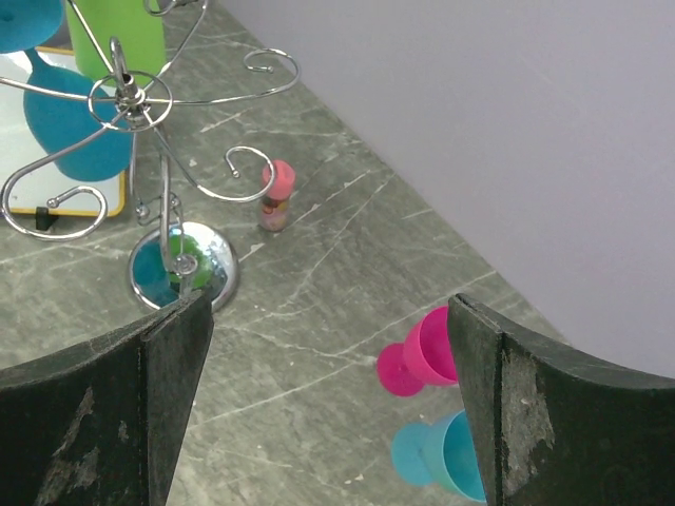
remaining gripper advance to the small bottle located at (275, 202)? Tell me briefly.
Approximately 327 millimeters.
left or right of the gripper, the small bottle located at (275, 202)? Tell me briefly.
The small bottle located at (275, 202)? left.
